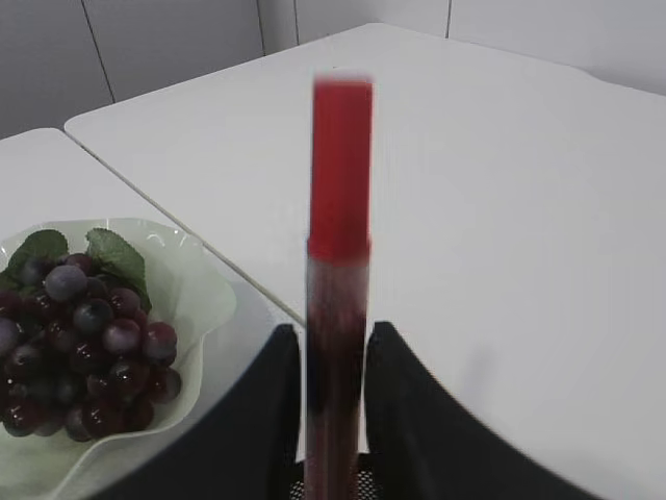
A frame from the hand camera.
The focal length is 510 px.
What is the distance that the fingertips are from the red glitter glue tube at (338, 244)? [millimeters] 33 mm.
